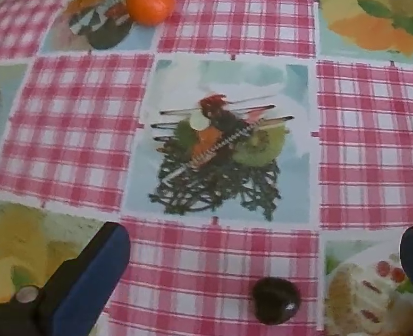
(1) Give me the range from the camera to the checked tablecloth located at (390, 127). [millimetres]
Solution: approximately 197 mm
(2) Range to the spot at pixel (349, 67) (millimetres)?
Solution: approximately 217 mm
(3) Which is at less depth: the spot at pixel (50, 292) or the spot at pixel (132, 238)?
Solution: the spot at pixel (50, 292)
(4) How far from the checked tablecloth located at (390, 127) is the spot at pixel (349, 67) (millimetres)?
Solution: approximately 56 mm
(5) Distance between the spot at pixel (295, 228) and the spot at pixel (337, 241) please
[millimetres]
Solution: approximately 27 mm
